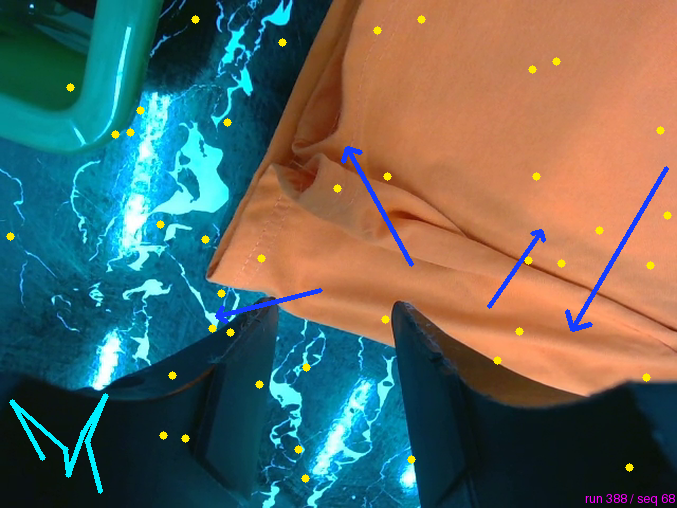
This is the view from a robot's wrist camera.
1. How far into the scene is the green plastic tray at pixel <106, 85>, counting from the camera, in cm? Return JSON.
{"answer_cm": 10.1}
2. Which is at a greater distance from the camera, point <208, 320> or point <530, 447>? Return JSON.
{"answer": "point <208, 320>"}
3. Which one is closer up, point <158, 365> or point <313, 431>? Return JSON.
{"answer": "point <158, 365>"}
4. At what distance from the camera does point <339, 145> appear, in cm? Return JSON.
{"answer_cm": 15.6}
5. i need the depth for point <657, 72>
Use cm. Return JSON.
{"answer_cm": 18.4}
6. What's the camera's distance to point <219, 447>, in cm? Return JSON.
{"answer_cm": 8.2}
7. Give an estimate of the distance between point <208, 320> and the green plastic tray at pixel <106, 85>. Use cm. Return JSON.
{"answer_cm": 13.8}
